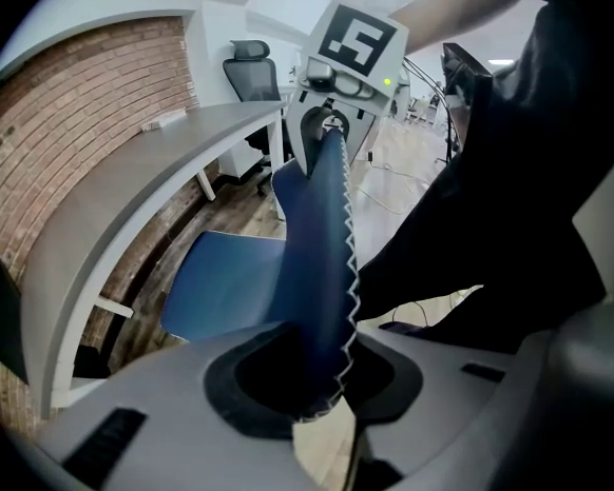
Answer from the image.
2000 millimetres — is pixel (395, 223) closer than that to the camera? Yes
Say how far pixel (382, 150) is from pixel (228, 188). About 1990 millimetres
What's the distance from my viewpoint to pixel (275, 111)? About 511 millimetres
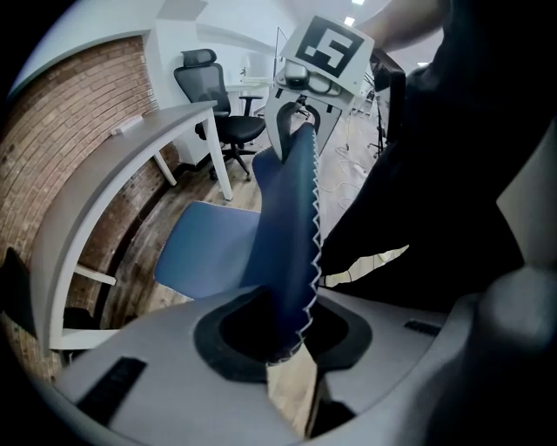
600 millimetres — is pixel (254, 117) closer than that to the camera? No
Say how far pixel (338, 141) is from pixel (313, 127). About 2247 millimetres
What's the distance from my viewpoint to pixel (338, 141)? About 1829 millimetres
